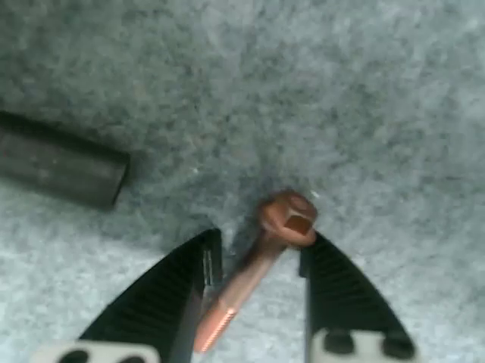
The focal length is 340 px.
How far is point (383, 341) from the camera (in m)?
0.075
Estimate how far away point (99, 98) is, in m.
0.094
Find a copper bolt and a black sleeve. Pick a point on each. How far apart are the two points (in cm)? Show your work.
Copper bolt: pixel (284, 218), depth ≈ 10.0 cm
Black sleeve: pixel (60, 163), depth ≈ 8.6 cm
Gap across the image ≈ 6.0 cm
Depth gap = 10.0 − 8.6 = 1.4 cm
Distance = √(gap across the image² + depth gap²) = √(6.0² + 1.4²) = 6.2 cm
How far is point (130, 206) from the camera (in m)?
0.110
